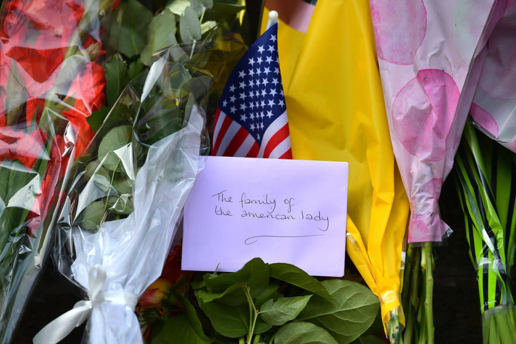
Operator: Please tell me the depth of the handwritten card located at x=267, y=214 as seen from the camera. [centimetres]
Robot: Approximately 68.9 cm.
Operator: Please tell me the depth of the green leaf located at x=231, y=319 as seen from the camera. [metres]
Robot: Roughly 0.631 m.
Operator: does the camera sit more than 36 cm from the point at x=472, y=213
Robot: yes
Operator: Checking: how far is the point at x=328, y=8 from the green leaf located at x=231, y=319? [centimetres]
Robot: It comes to 34.7 cm.
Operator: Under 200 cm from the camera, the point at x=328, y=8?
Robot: yes
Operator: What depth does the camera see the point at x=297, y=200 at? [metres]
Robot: Its depth is about 0.692 m.
